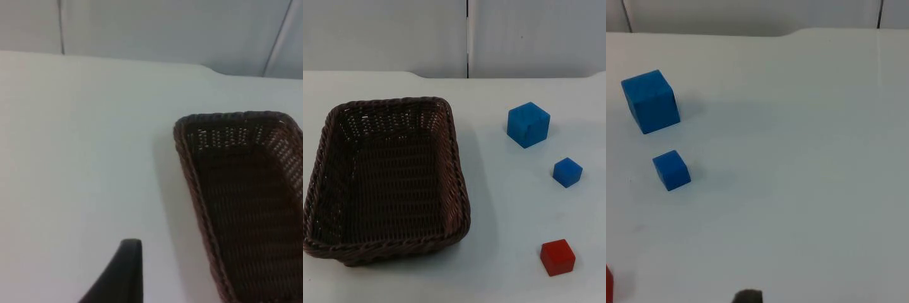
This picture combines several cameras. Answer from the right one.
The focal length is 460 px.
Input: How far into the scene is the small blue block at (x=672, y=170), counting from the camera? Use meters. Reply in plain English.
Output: The small blue block at (x=672, y=170) appears at a camera distance of 0.507 m.
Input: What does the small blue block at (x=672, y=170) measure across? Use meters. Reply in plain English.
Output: The breadth of the small blue block at (x=672, y=170) is about 0.032 m.
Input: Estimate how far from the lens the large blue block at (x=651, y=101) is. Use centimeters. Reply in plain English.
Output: The large blue block at (x=651, y=101) is at a depth of 54.9 cm.
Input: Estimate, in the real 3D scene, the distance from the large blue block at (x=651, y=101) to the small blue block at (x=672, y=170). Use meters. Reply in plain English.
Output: The actual distance between the large blue block at (x=651, y=101) and the small blue block at (x=672, y=170) is close to 0.100 m.
